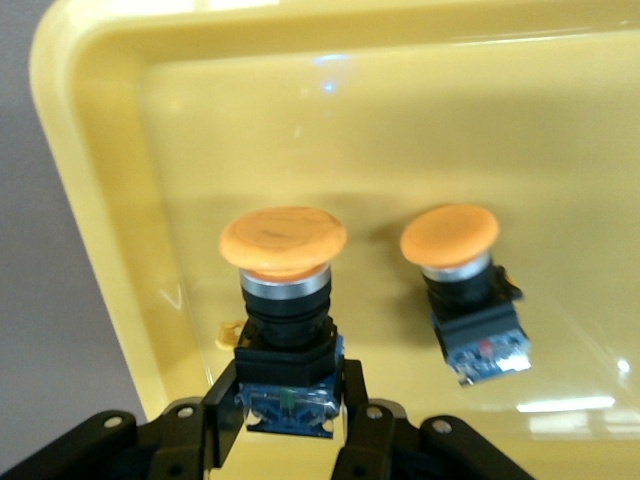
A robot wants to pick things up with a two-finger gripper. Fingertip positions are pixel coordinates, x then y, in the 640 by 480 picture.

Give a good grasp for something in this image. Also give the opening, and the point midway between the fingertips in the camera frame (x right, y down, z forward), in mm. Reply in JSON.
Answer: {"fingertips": [[404, 305], [528, 264]], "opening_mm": 59, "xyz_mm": [67, 21, 182]}

